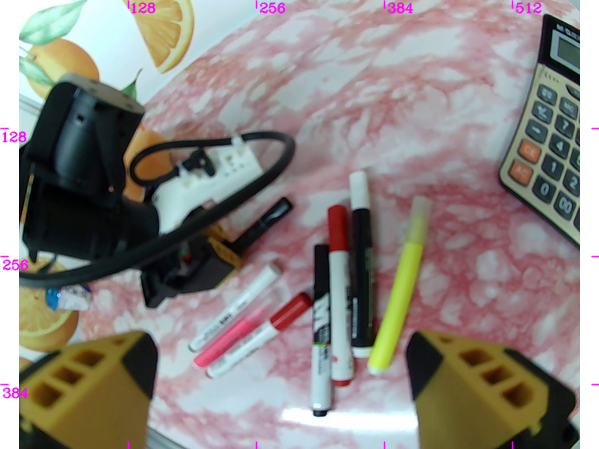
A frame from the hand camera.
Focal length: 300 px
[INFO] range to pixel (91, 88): 13 centimetres.
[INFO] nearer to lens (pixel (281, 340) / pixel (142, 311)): Pixel (281, 340).
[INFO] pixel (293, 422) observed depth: 21 centimetres.
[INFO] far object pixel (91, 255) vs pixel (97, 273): Pixel (91, 255).
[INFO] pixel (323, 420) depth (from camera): 19 centimetres.
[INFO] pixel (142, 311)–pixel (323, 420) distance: 31 centimetres.
